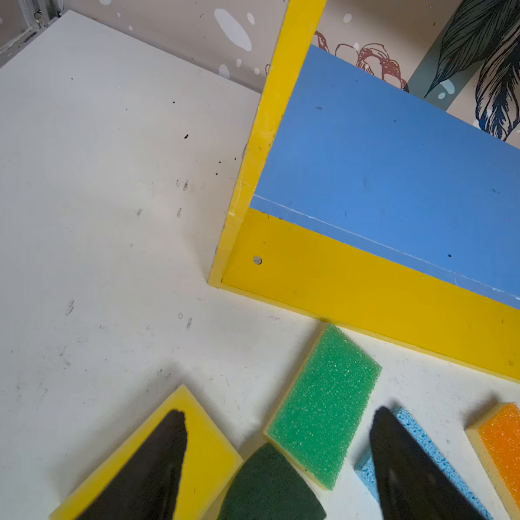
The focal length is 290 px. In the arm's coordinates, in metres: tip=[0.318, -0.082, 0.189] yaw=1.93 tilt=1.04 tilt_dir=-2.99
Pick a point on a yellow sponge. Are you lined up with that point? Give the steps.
Yellow sponge: pixel (209, 445)
Spot straight below the gripper: (208, 434)
Offset right in the picture ≈ 0.002 m
Offset up in the picture ≈ -0.007 m
Picture right, in the arm's axes = (cos(yaw), sin(yaw)) = (cos(1.93), sin(1.93)) = (-0.352, 0.936)
Picture up, in the arm's axes = (-sin(yaw), cos(yaw)) = (-0.936, -0.352)
Move = offset right · picture right + offset up · picture up = 0.002 · (-0.352, 0.936) + (-0.007) · (-0.936, -0.352) = (0.006, 0.004) m
Goal = tip + move = (0.318, -0.082) + (0.006, 0.004) = (0.324, -0.078) m
Distance to move = √(0.006² + 0.004²) = 0.007 m
Lined up (within 0.02 m)? 0.007 < 0.02, so yes
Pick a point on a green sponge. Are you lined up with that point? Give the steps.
Green sponge: pixel (326, 401)
Spot straight below the gripper: (208, 434)
Offset right in the picture ≈ 0.104 m
Offset up in the picture ≈ 0.023 m
Picture right, in the arm's axes = (cos(yaw), sin(yaw)) = (cos(1.93), sin(1.93)) = (-0.352, 0.936)
Picture up, in the arm's axes = (-sin(yaw), cos(yaw)) = (-0.936, -0.352)
Move = offset right · picture right + offset up · picture up = 0.104 · (-0.352, 0.936) + 0.023 · (-0.936, -0.352) = (-0.058, 0.089) m
Goal = tip + move = (0.318, -0.082) + (-0.058, 0.089) = (0.260, 0.007) m
Distance to move = √((-0.058)² + 0.089²) = 0.106 m
Lined up (within 0.02 m)? 0.106 ≥ 0.02, so no
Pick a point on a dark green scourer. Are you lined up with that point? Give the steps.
Dark green scourer: pixel (268, 486)
Spot straight below the gripper: (208, 434)
Offset right in the picture ≈ 0.049 m
Offset up in the picture ≈ -0.032 m
Picture right, in the arm's axes = (cos(yaw), sin(yaw)) = (cos(1.93), sin(1.93)) = (-0.352, 0.936)
Picture up, in the arm's axes = (-sin(yaw), cos(yaw)) = (-0.936, -0.352)
Move = offset right · picture right + offset up · picture up = 0.049 · (-0.352, 0.936) + (-0.032) · (-0.936, -0.352) = (0.013, 0.057) m
Goal = tip + move = (0.318, -0.082) + (0.013, 0.057) = (0.331, -0.025) m
Distance to move = √(0.013² + 0.057²) = 0.058 m
Lined up (within 0.02 m)? 0.058 ≥ 0.02, so no
